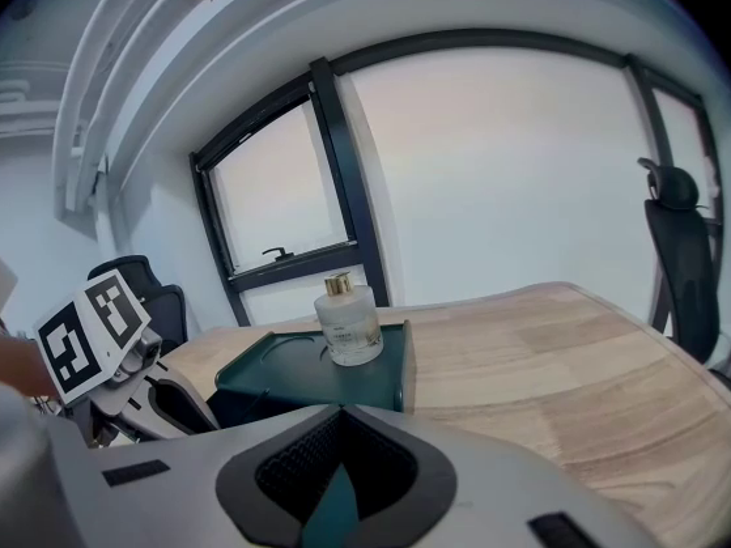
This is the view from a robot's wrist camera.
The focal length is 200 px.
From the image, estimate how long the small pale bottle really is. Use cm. 9.7
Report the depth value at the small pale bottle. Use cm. 19.2
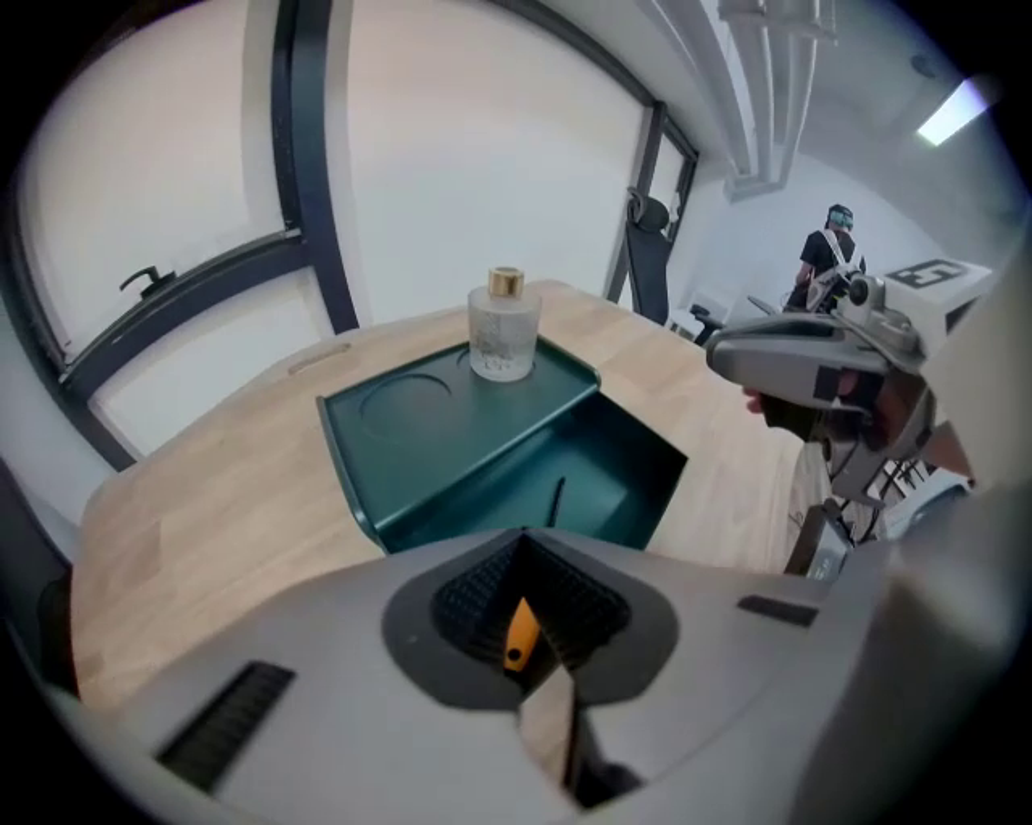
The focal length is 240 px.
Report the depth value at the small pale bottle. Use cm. 18.8
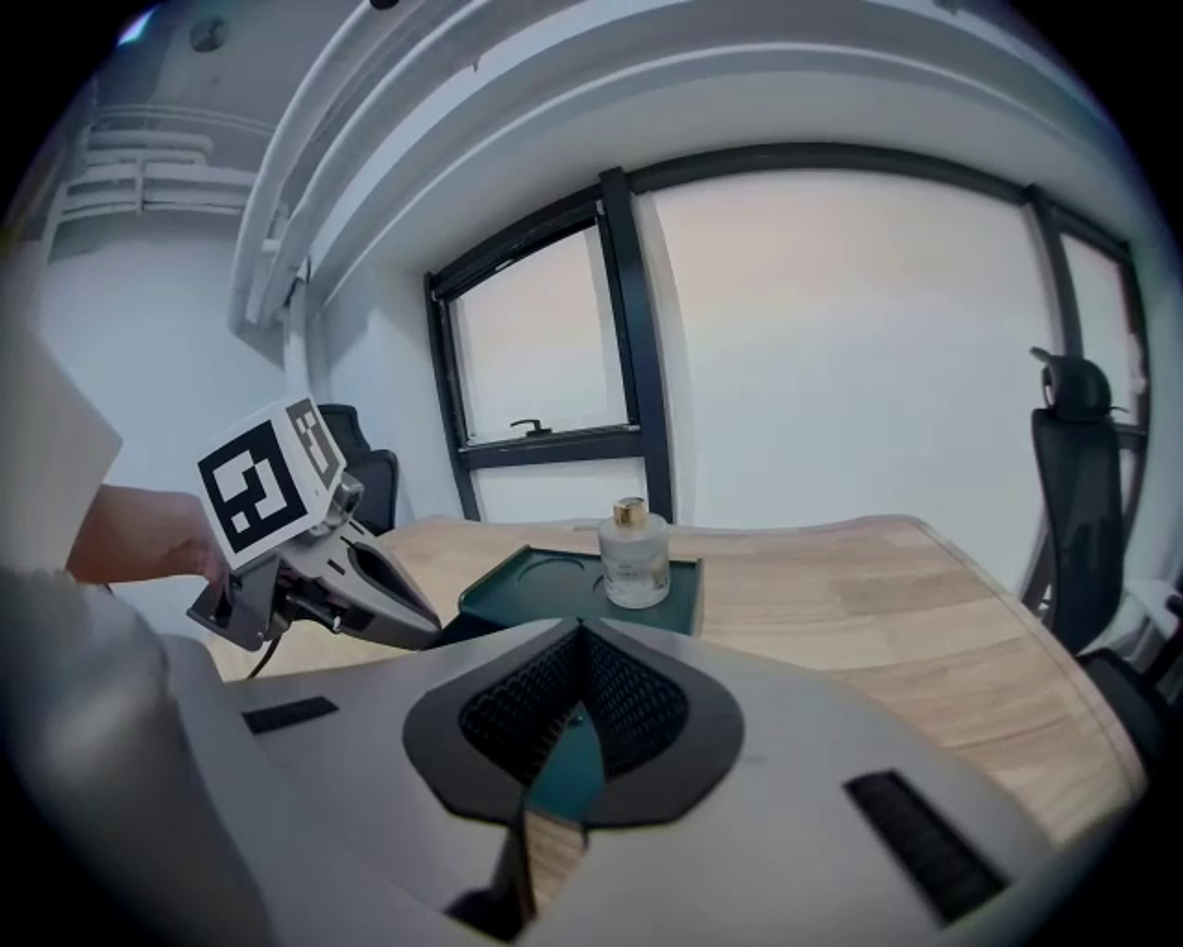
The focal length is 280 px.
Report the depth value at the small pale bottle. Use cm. 23.2
